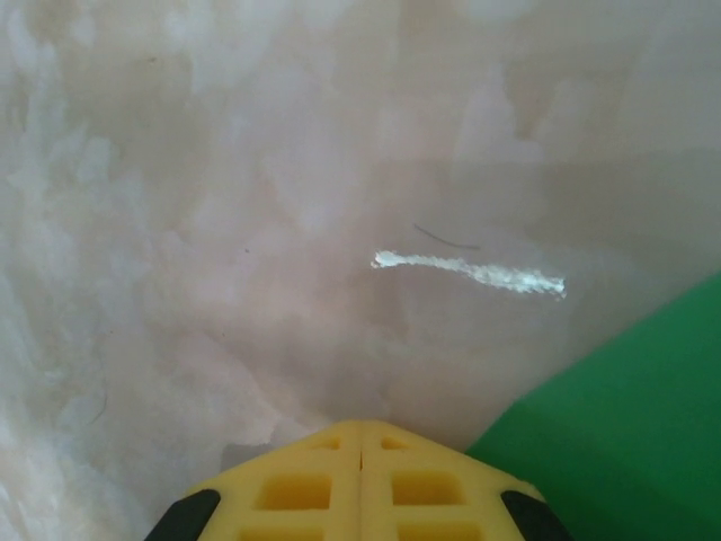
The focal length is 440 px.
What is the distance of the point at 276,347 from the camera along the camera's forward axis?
10.9 centimetres

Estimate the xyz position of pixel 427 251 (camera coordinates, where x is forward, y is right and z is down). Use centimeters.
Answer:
(8.7, 1.3, -0.5)

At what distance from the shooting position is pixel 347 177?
94mm

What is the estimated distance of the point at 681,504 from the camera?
0.068 meters

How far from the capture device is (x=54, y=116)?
0.493 ft

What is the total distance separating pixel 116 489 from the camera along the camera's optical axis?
0.153m

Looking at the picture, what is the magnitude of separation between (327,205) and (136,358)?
0.284 feet

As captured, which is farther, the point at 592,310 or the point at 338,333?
the point at 338,333

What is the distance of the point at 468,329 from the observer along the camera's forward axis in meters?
0.084

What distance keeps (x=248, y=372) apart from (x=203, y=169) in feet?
0.178

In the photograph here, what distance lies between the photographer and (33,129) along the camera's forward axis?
158 millimetres

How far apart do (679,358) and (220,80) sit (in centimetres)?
11.3

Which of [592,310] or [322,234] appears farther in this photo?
[322,234]

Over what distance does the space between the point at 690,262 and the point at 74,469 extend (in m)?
0.202

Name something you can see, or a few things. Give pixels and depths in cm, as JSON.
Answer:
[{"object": "green paper", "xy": [631, 417], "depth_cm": 7.1}]

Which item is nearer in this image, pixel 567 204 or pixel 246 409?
pixel 567 204

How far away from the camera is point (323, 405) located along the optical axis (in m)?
0.103

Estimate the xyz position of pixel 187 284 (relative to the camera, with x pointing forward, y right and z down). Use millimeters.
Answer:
(123, -48, 3)
